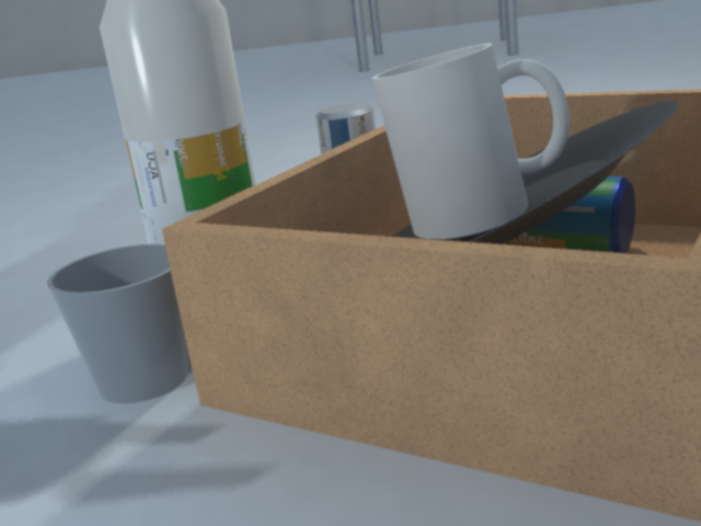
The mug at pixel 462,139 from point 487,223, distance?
Roughly 2.1 in.

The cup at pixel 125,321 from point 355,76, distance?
Roughly 61.8 in.

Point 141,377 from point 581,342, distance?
Roughly 11.4 in.

